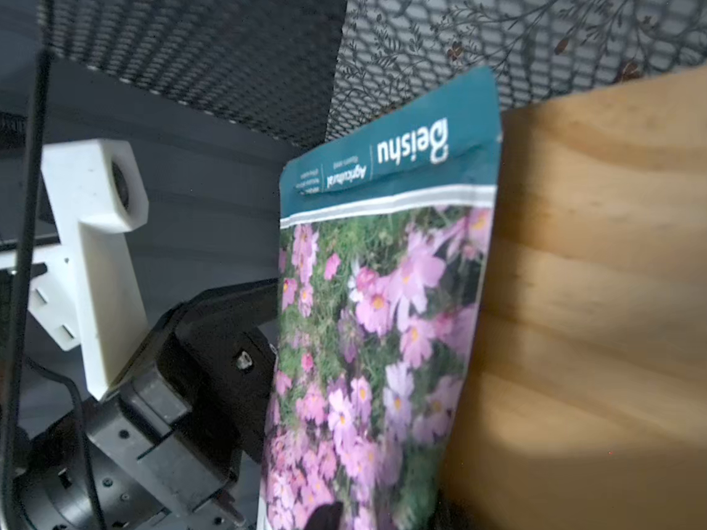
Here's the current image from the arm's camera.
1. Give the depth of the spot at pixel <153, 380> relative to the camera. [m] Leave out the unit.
0.148
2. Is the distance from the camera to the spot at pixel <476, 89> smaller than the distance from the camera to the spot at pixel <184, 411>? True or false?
True
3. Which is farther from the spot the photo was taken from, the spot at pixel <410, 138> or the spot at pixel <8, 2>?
spot at pixel <8, 2>
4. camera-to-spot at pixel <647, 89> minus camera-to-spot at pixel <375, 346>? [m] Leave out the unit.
-0.036
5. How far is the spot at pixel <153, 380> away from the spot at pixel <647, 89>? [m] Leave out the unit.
0.155
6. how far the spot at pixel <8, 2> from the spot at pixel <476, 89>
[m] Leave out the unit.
0.460
